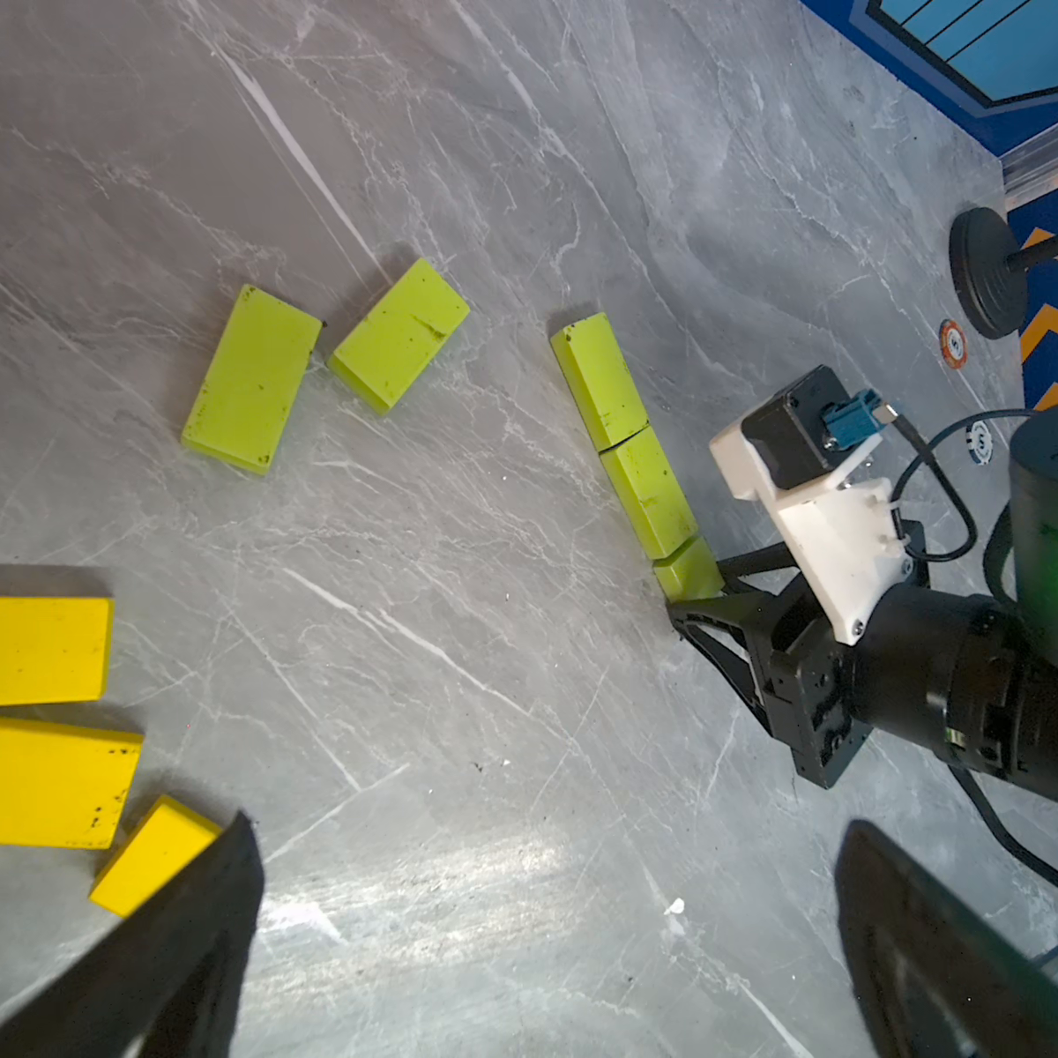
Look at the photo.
which is nearer, the green brick at (587, 350) or the lime-green block at (258, 365) the lime-green block
What would the lime-green block at (258, 365) measure tip to tip? 2.4 inches
